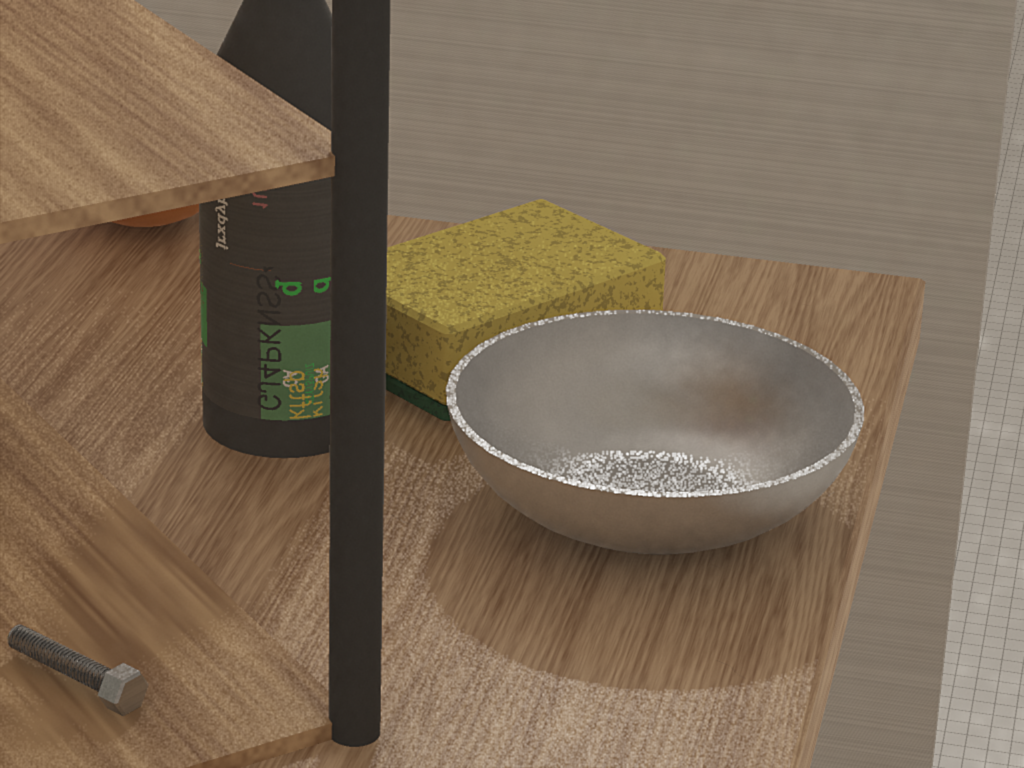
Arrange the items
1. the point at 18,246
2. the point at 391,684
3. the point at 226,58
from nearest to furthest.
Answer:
the point at 391,684 → the point at 226,58 → the point at 18,246

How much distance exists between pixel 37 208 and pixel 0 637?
202 millimetres

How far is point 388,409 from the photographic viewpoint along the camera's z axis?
109.1 centimetres

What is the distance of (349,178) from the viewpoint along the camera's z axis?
31.95 inches

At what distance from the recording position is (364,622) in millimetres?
873

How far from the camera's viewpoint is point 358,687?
882 mm

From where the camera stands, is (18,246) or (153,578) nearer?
(153,578)

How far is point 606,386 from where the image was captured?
42.19 inches

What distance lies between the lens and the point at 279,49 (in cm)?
99.9

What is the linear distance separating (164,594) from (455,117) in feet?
2.163

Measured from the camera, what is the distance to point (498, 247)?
1133 mm

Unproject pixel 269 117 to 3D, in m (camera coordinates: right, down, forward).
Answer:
(-0.067, -0.074, 0.836)

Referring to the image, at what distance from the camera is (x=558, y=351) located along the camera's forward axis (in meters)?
1.067

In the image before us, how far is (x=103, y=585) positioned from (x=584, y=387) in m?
0.201

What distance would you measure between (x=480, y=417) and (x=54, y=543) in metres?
0.153

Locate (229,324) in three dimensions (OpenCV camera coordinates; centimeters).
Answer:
(-9.7, -2.1, 103.8)

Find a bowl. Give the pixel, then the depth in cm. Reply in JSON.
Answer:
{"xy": [653, 427], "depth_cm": 106.7}

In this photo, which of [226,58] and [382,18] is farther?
[226,58]
